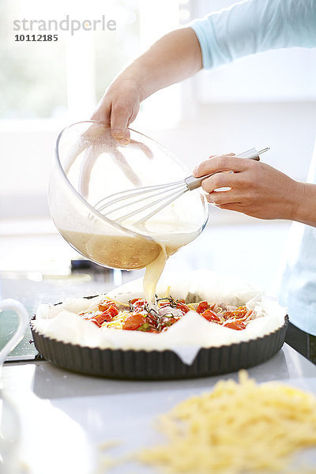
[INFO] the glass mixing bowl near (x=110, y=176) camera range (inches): 44
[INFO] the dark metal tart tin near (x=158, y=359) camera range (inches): 34
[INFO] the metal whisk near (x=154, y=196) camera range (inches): 41
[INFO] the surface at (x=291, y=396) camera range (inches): 30
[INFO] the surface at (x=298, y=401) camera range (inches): 30
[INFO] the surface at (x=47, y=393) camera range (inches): 34
